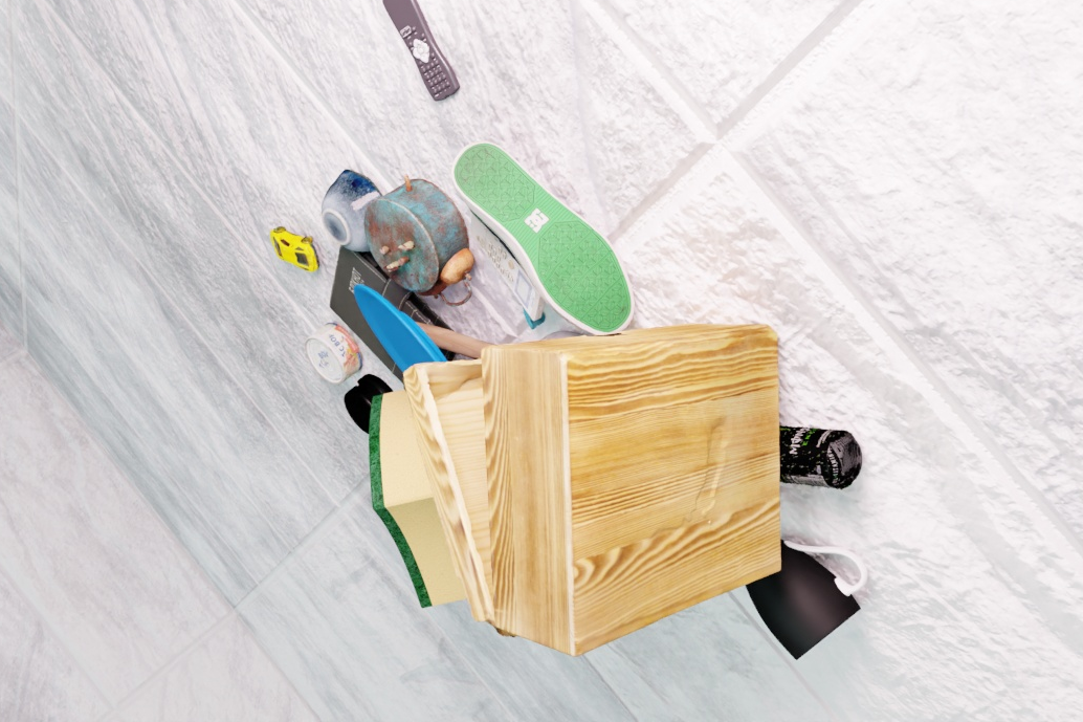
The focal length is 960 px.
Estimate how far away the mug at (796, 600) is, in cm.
96.1
